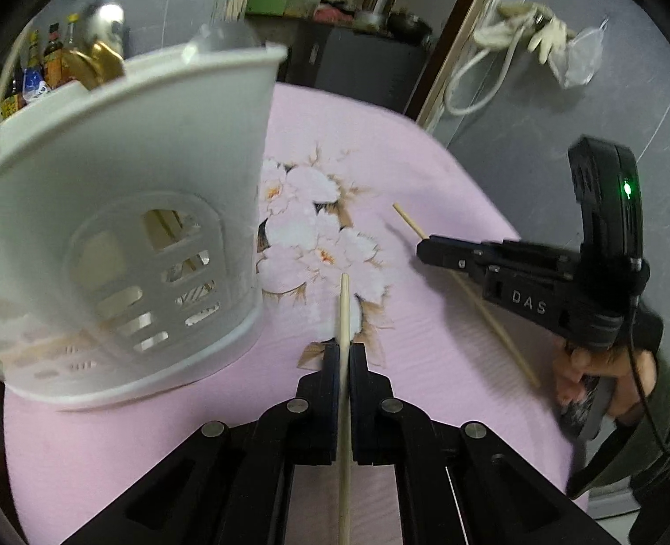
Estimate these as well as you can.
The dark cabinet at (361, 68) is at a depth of 93 centimeters.
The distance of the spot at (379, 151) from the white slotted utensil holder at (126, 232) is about 31 centimeters.
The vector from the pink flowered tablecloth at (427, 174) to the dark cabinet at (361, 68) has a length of 99 centimeters.
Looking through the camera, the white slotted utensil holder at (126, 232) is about 5 centimeters away.
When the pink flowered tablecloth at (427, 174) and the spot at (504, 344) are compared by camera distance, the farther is the pink flowered tablecloth at (427, 174).
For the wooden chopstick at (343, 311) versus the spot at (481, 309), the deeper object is the spot at (481, 309).
